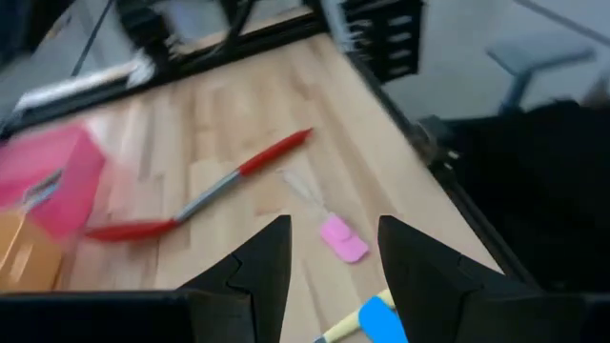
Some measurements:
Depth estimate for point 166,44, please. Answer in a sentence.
The estimated depth of point 166,44 from the camera is 63.8 cm.
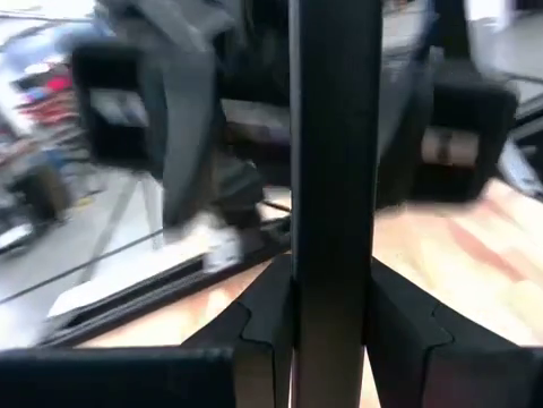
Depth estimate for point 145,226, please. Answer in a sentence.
The estimated depth of point 145,226 from the camera is 304.8 cm.
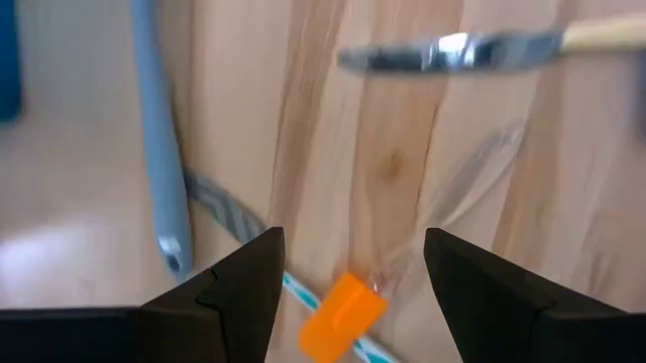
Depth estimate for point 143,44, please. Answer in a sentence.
The estimated depth of point 143,44 from the camera is 18.1 cm.
